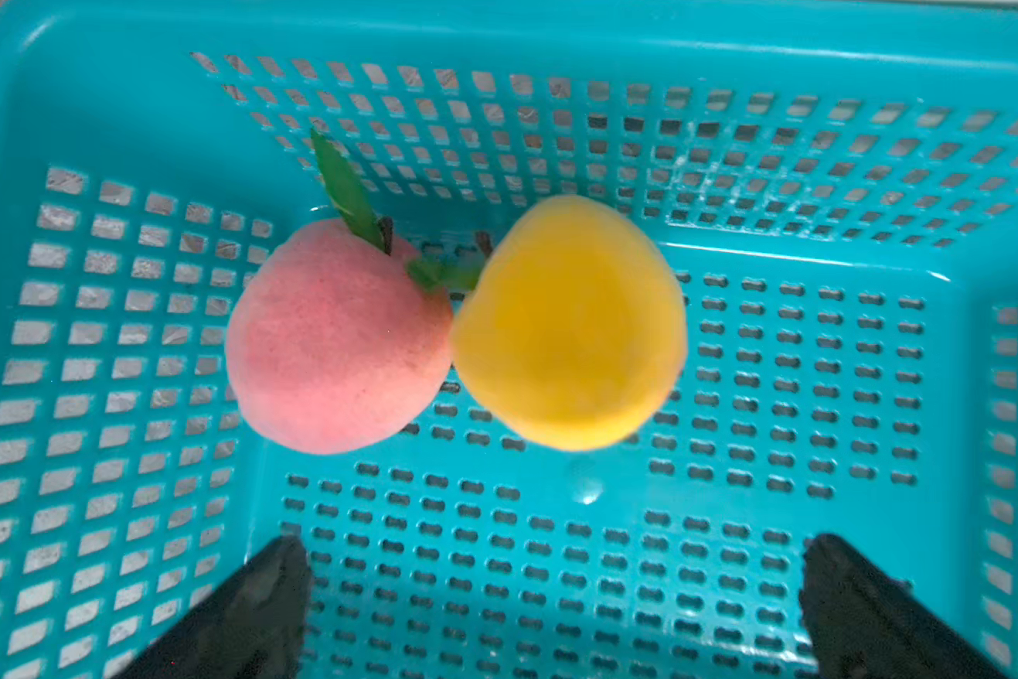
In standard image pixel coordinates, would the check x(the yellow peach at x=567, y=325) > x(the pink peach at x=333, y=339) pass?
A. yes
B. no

A

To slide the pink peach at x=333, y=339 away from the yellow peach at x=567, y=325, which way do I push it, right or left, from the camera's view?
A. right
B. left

B

